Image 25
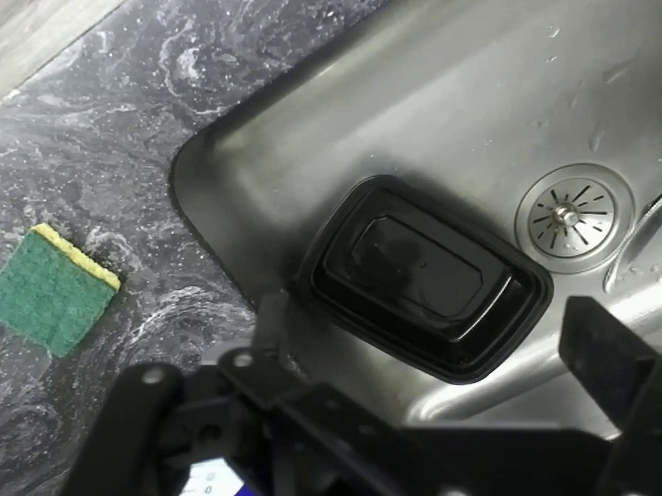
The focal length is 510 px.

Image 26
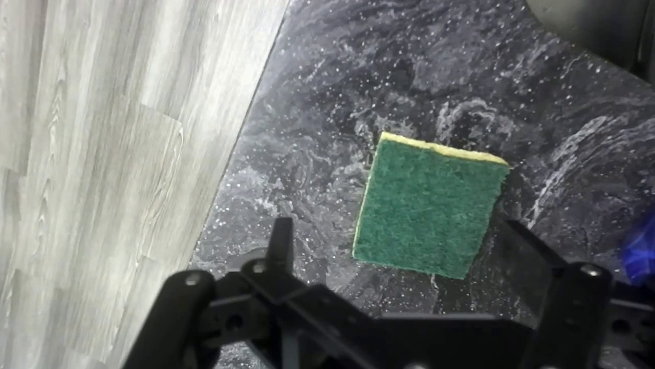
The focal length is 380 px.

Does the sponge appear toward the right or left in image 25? left
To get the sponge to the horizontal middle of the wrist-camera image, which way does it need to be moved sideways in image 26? left
